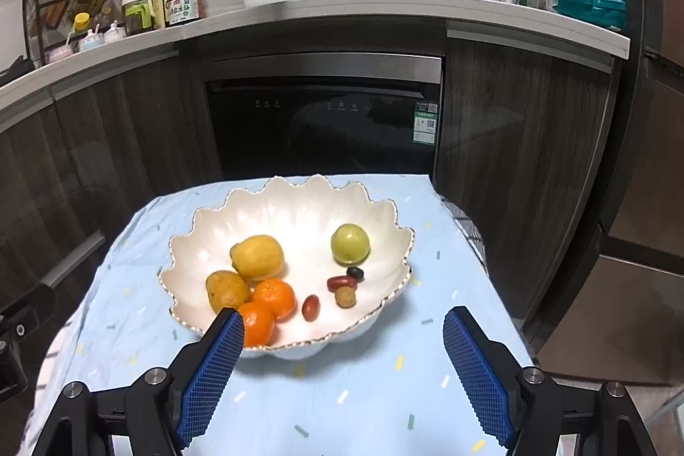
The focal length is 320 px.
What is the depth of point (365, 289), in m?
0.351
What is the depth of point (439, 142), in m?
0.585
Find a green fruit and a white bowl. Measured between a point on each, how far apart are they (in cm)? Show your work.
Green fruit: at (348, 243), depth ≈ 37.3 cm
White bowl: at (302, 215), depth ≈ 44.5 cm
Offset across the image ≈ 7.2 cm
Depth offset = 44.5 − 37.3 = 7.2 cm
Distance = √(offset across the image² + depth offset²) = √(7.2² + 7.2²) = 10.2 cm
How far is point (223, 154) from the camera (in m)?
0.834
